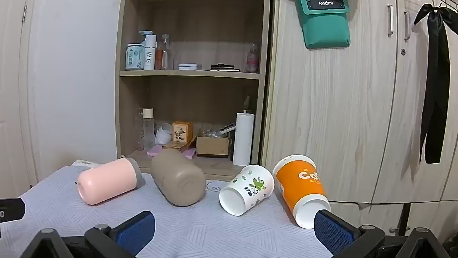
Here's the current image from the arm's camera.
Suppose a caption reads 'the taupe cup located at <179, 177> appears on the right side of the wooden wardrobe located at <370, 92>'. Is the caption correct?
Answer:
no
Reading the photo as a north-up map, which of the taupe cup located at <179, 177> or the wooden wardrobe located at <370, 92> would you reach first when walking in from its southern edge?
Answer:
the taupe cup
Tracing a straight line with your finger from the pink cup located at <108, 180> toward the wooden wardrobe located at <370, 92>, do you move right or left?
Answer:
right
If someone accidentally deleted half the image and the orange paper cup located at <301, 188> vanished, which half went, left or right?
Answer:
right
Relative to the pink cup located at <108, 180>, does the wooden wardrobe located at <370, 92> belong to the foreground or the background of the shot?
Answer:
the background
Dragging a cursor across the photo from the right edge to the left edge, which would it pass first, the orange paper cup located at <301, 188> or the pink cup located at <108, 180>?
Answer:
the orange paper cup
